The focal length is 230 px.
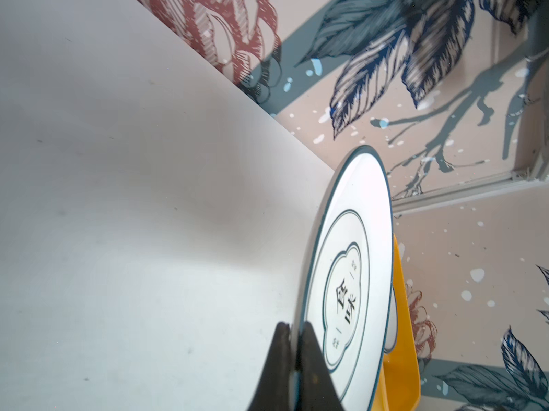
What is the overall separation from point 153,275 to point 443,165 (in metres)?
0.678

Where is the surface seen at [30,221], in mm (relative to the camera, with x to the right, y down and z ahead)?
(-154, 9, 160)

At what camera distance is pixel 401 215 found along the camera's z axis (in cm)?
76.9

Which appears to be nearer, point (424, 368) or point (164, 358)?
point (164, 358)

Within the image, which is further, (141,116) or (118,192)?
(141,116)

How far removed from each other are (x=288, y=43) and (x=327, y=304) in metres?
0.315

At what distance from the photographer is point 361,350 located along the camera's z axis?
18.4 cm

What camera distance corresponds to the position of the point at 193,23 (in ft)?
0.941

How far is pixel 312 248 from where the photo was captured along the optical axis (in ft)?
0.354

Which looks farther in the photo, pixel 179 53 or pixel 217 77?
pixel 217 77

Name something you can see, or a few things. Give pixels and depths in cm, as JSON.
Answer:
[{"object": "white plate", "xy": [353, 271], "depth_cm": 16.8}]

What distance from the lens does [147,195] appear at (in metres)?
0.218

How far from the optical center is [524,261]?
0.533 metres

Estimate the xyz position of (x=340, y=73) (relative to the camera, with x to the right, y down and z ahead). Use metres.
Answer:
(0.104, -0.194, 0.351)

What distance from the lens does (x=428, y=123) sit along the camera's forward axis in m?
0.444

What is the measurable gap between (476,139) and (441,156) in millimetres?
75

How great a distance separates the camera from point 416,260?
2.303ft

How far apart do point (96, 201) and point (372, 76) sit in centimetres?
38.7
